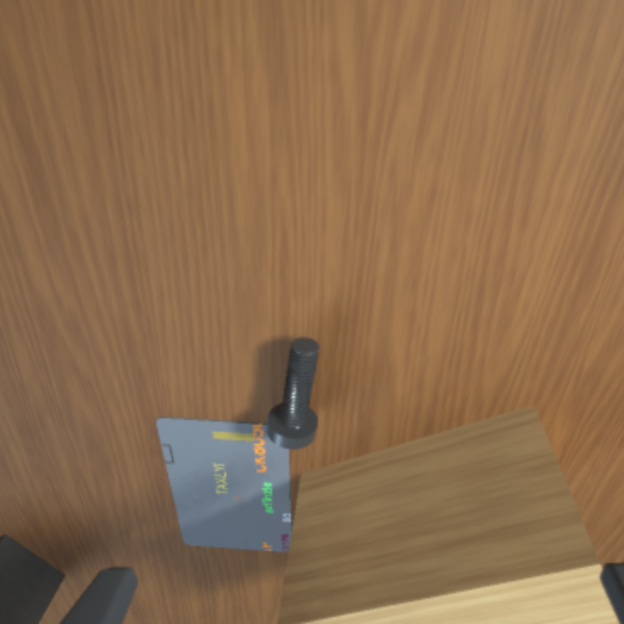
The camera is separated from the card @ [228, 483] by 215 mm.
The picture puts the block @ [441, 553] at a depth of 147 mm.
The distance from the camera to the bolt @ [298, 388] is 166 mm.
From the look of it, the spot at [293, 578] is 167 mm from the camera.
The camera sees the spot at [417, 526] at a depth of 159 mm.
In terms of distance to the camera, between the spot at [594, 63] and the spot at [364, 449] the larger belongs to the spot at [364, 449].
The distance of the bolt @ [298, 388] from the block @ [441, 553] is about 70 mm.
